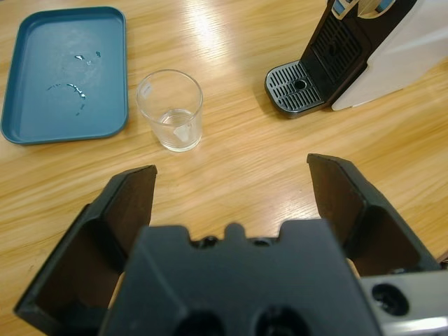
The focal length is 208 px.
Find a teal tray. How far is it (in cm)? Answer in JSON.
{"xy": [65, 73], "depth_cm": 31.0}
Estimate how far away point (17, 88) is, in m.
0.294
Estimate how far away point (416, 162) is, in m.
0.340
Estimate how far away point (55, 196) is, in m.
0.269
